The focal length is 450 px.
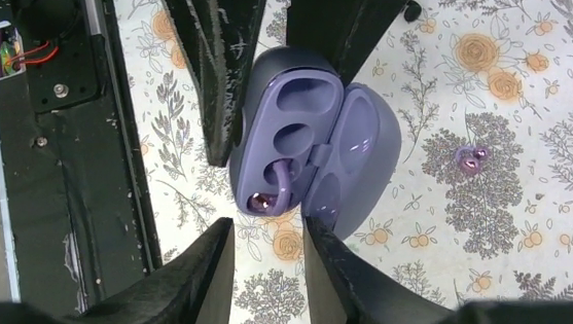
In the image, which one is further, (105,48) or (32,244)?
(105,48)

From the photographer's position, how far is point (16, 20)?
0.394 metres

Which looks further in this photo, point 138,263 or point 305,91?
point 138,263

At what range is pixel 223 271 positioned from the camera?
119 millimetres

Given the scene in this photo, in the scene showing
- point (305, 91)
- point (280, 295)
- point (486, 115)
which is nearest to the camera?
point (305, 91)

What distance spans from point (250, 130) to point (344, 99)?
0.101 ft

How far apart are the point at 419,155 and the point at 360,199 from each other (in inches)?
11.19

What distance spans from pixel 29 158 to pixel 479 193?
42.6cm

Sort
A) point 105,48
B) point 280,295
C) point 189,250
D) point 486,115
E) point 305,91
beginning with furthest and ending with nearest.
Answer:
point 105,48, point 486,115, point 280,295, point 305,91, point 189,250

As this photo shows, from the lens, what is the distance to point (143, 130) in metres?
0.431

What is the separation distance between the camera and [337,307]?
7.6cm

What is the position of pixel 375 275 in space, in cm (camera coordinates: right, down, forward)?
(1.9, 2.4, 9.3)

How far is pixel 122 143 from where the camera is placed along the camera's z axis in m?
0.429

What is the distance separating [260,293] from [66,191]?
21.0cm

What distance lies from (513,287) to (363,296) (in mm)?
359

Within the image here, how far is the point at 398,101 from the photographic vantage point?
0.424 m

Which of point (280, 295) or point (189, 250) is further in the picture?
point (280, 295)

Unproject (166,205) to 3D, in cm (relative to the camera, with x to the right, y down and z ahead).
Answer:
(-11.3, 4.1, 41.3)

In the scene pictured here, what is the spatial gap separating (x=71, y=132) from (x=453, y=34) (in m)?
0.385

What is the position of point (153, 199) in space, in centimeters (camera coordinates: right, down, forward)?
(-12.6, 3.5, 41.5)

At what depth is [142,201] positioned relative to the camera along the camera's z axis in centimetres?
41.5

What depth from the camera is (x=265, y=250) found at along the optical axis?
1.307ft

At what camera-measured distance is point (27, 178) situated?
421 millimetres
